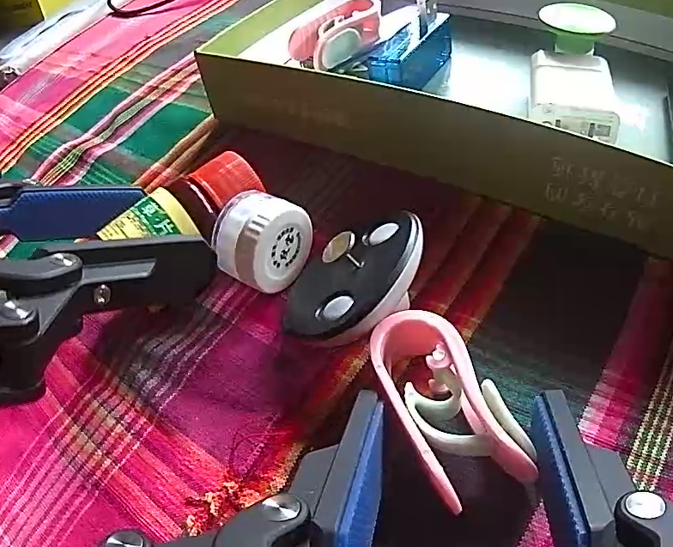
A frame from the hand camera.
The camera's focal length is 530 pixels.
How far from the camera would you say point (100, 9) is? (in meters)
0.435 m
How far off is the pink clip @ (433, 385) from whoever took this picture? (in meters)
0.120 m
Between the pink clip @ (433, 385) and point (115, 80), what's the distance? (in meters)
0.287 m
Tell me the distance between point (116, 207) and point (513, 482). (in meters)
0.160 m
